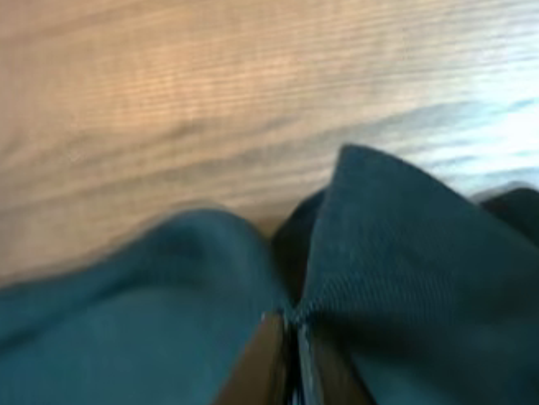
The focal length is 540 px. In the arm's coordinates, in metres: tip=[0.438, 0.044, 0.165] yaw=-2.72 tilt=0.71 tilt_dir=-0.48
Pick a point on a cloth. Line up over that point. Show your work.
Cloth: pixel (470, 305)
Going straight down, the gripper lands at: (472, 256)
Gap right in the picture ≈ 0.006 m
Gap up in the picture ≈ -0.016 m
Picture right, in the arm's axes = (cos(yaw), sin(yaw)) = (cos(-2.72), sin(-2.72)) = (-0.912, -0.409)
Picture up, in the arm's axes = (-sin(yaw), cos(yaw)) = (0.409, -0.912)
Move = gap right * picture right + gap up * picture up = 0.006 * (-0.912, -0.409) + (-0.016) * (0.409, -0.912) = (-0.012, 0.012) m
New position = tip + move = (0.438, 0.044) + (-0.012, 0.012) = (0.426, 0.056) m
Length of the move = sqrt((-0.012)^2 + 0.012^2) = 0.017 m
Lined up before the move (within 0.02 m)? 0.017 < 0.02, so yes
